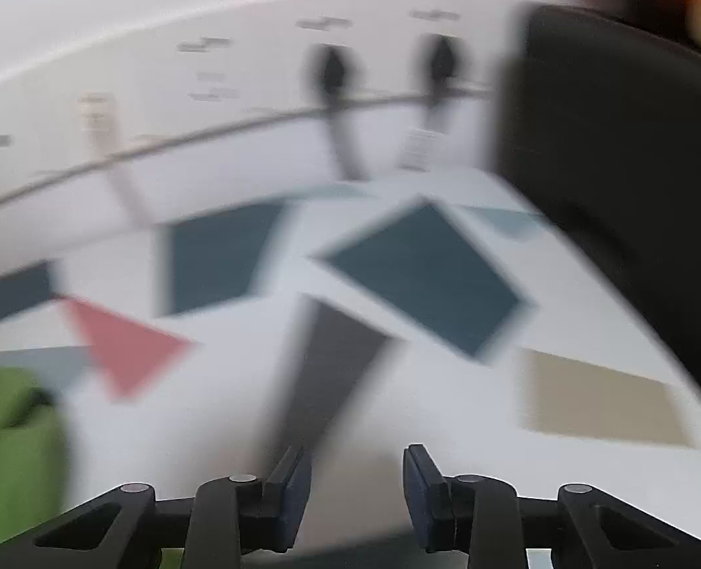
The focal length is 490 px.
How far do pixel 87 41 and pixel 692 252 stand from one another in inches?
15.73

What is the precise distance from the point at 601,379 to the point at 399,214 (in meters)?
0.174

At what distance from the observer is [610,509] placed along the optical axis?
7.3 centimetres

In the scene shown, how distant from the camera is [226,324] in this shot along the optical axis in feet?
0.867

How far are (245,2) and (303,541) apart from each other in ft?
1.071

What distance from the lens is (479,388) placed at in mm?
214

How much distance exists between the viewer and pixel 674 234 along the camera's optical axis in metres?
0.234

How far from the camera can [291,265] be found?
298mm

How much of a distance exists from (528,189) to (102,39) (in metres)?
0.333

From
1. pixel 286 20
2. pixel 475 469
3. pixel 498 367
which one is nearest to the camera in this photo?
pixel 475 469

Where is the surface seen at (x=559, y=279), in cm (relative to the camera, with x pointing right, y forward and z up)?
(11.9, 26.6, 0.5)

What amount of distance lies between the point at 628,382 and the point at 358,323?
0.139 metres

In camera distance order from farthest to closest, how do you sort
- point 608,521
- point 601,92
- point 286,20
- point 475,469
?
point 286,20 → point 601,92 → point 475,469 → point 608,521

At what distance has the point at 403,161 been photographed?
394 mm

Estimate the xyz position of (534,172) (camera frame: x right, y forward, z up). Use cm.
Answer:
(13.8, 35.2, 8.7)

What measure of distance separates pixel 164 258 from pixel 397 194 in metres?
0.168

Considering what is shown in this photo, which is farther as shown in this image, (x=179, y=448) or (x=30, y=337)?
(x=30, y=337)

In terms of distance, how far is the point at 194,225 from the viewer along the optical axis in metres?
0.351

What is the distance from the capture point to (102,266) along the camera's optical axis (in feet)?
1.078

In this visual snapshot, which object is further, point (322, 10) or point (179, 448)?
point (322, 10)

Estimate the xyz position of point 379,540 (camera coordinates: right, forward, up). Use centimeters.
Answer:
(1.1, 16.4, -9.3)

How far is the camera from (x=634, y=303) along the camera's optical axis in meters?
0.271

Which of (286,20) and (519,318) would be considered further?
(286,20)
